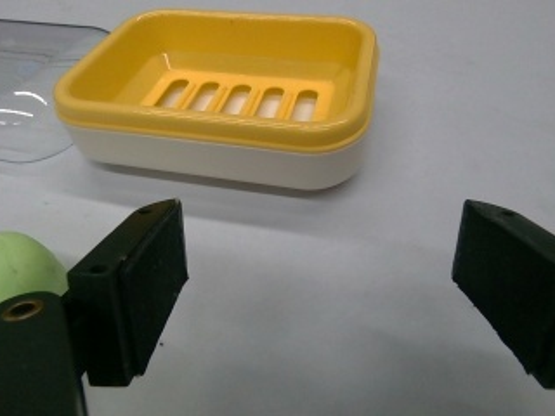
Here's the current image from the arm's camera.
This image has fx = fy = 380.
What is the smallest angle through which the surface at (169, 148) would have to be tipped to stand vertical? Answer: 5°.
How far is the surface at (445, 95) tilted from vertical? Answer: 90°.
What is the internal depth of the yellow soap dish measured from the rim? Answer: 2.9 cm.
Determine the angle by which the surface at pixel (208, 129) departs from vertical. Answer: 19°.
